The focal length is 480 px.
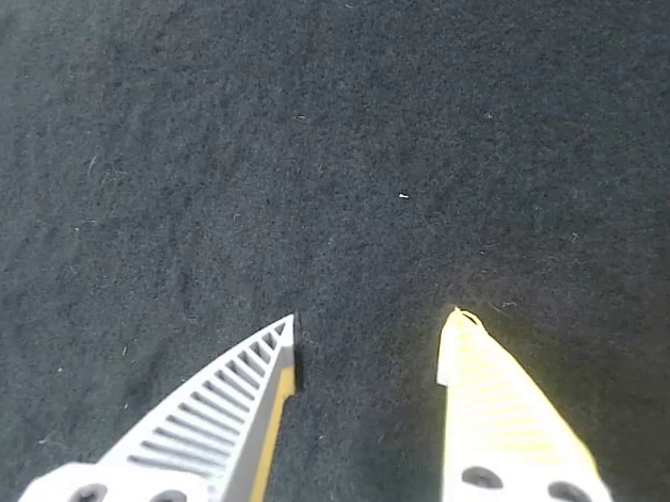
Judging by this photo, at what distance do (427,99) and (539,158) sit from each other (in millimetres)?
46

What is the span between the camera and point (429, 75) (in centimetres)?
18.8

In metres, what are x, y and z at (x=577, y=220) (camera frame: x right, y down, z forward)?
(0.080, -0.010, 0.163)

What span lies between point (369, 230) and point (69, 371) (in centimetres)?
11.7

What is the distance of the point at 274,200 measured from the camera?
0.590 feet

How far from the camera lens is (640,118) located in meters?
0.171

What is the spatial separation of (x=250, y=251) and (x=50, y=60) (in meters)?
0.143

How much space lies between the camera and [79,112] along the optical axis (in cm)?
20.7

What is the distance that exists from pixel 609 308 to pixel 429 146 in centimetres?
7.9

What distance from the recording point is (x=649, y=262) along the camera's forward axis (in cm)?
15.5

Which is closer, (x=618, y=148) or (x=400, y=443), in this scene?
(x=400, y=443)

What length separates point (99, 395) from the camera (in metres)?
0.166

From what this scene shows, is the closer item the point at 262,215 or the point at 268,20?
the point at 262,215

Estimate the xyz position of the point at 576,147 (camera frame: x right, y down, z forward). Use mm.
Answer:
(84, -36, 171)

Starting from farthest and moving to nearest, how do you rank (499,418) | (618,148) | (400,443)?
1. (618,148)
2. (400,443)
3. (499,418)

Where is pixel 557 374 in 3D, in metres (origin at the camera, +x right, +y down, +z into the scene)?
(0.067, 0.037, 0.148)

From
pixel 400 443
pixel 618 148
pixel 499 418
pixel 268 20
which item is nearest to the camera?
pixel 499 418

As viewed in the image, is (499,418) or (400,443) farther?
(400,443)

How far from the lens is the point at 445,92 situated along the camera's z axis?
18.5 cm

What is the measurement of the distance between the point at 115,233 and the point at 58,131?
6.0 cm

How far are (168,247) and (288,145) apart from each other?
0.060 m

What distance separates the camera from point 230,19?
0.211 metres

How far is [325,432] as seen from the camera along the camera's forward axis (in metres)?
0.152
